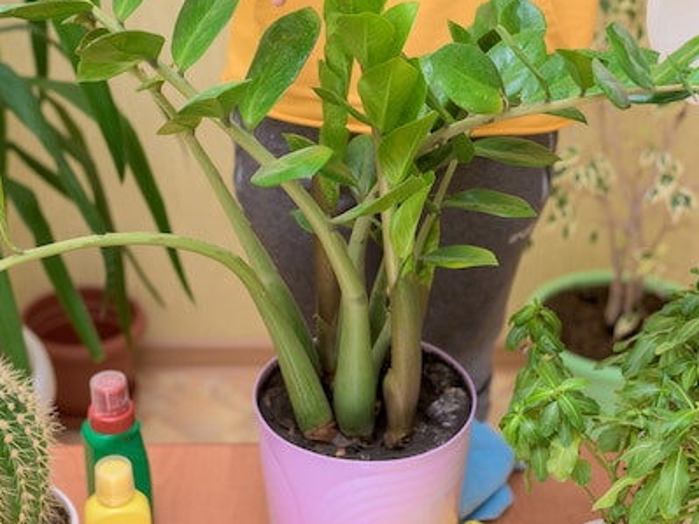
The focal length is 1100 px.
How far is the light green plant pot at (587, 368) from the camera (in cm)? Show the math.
Opposite edges: (670, 281), (601, 411)
Real size: about 27.3 cm
Size in the image = sqrt((670 - 601)^2 + (411 - 281)^2) = 147 px
Distance from the camera = focal length * real size / size in the image = 1100 * 27.3 / 147 = 204.3 cm
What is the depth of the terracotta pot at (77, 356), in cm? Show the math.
Opposite edges: (81, 286), (81, 417)
Real size: about 24.9 cm
Size in the image = 417 - 286 = 131 px
Distance from the camera = focal length * real size / size in the image = 1100 * 24.9 / 131 = 209.1 cm
